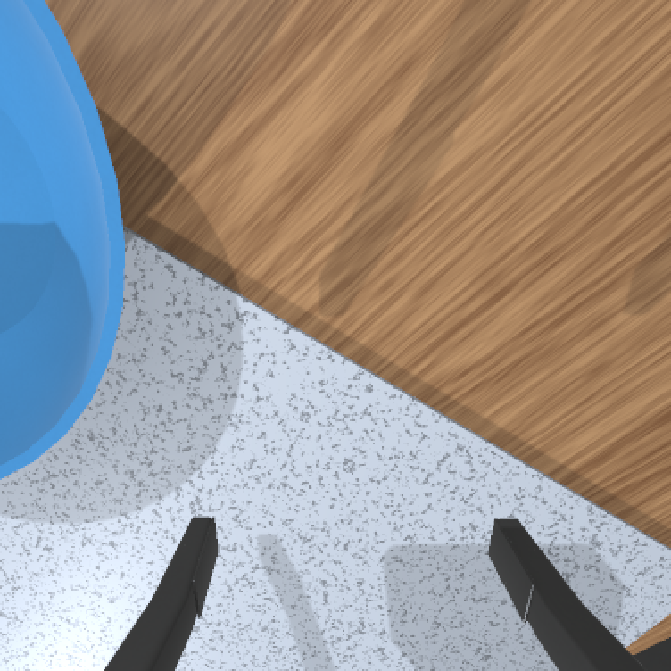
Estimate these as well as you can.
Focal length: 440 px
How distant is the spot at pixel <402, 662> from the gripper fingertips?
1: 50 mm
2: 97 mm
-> 2
